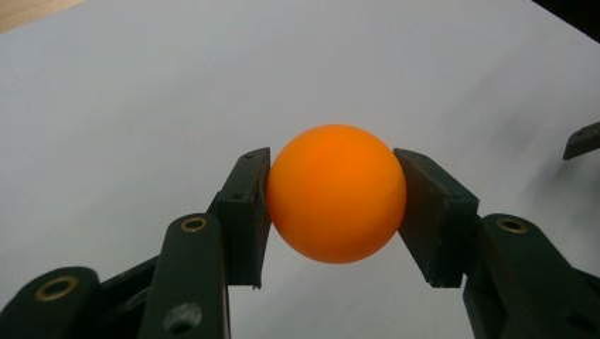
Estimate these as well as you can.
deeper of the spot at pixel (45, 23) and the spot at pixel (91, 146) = the spot at pixel (45, 23)
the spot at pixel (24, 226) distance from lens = 18.8 cm
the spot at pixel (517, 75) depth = 31.7 cm
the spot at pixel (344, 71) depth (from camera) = 28.3 cm
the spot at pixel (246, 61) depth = 27.0 cm
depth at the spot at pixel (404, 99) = 28.1 cm
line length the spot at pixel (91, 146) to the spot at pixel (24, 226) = 6.3 cm
